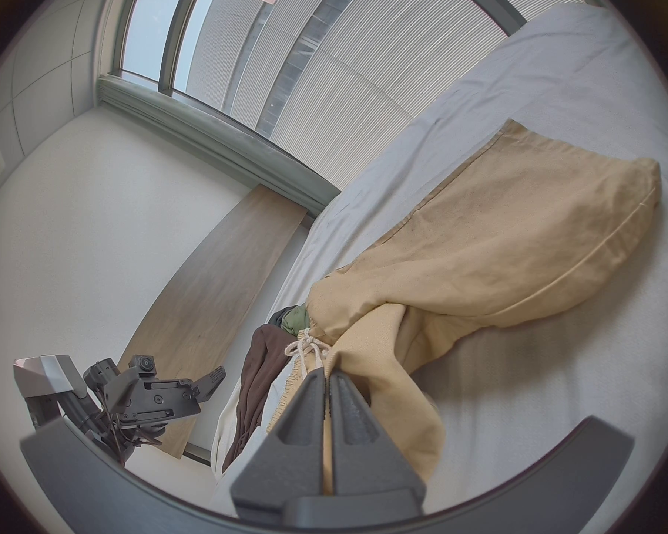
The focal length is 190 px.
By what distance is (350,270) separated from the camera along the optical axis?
0.36 m

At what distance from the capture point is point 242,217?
1.03 m

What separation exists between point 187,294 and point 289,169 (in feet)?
2.88

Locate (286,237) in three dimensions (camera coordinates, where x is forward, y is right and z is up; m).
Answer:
(1.124, -0.284, 0.177)

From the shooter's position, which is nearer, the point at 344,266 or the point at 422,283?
the point at 422,283

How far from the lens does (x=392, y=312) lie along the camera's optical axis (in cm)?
13.1

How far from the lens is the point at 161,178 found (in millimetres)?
863

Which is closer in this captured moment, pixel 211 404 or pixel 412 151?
pixel 412 151

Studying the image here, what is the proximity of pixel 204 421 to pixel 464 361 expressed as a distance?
3.056ft

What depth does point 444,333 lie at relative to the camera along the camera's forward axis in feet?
0.42

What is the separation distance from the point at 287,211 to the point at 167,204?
741 millimetres

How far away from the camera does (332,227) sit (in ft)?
2.40

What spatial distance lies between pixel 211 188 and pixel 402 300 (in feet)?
4.42

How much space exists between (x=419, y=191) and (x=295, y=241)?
0.96 meters

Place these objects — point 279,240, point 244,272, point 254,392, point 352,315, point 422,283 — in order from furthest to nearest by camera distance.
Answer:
1. point 279,240
2. point 244,272
3. point 254,392
4. point 352,315
5. point 422,283

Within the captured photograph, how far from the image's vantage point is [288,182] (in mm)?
1118

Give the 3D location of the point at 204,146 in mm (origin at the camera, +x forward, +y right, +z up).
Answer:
(989, -860, 812)

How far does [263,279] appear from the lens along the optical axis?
36.98 inches

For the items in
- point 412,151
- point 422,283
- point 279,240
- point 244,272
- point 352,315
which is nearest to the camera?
point 422,283

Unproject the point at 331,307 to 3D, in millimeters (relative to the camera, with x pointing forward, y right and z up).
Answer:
(209, -3, -44)

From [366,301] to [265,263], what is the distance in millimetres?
914

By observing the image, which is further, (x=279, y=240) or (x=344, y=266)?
(x=279, y=240)

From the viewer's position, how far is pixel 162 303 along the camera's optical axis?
643 millimetres
